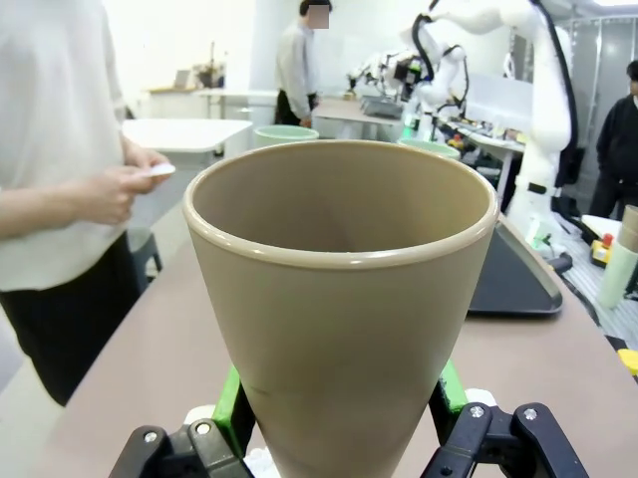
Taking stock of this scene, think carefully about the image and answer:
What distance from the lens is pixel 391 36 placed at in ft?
14.07

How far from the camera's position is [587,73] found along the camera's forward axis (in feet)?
9.53

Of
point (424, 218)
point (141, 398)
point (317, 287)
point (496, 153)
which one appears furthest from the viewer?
point (496, 153)

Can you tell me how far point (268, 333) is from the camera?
72mm

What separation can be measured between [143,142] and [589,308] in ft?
4.68

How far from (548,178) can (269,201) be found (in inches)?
38.04

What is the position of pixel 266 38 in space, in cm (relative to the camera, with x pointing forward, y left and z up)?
(387.3, 62.7, 249.0)

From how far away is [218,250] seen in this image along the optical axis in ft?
0.22

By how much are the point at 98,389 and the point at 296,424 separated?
266 mm

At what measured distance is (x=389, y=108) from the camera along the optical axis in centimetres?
234.3

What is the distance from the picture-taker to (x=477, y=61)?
4.26 meters

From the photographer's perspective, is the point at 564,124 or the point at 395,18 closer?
the point at 564,124

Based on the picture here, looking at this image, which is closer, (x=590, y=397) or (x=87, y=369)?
(x=590, y=397)

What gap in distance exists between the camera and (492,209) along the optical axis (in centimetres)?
7.5

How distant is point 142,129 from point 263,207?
1502 mm

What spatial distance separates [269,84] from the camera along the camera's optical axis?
4.14 metres

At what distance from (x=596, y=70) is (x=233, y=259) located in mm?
4430

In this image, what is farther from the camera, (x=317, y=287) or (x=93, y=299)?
(x=93, y=299)

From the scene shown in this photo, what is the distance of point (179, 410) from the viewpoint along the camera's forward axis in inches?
10.27

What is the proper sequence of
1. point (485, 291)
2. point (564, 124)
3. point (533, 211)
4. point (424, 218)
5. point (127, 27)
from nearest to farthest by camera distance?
point (424, 218), point (485, 291), point (564, 124), point (533, 211), point (127, 27)

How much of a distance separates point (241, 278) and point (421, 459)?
250mm

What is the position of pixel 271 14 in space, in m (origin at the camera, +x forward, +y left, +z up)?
(3.855, 0.582, 2.854)

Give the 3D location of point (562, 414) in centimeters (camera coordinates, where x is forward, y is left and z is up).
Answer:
(26.8, -23.7, -16.5)
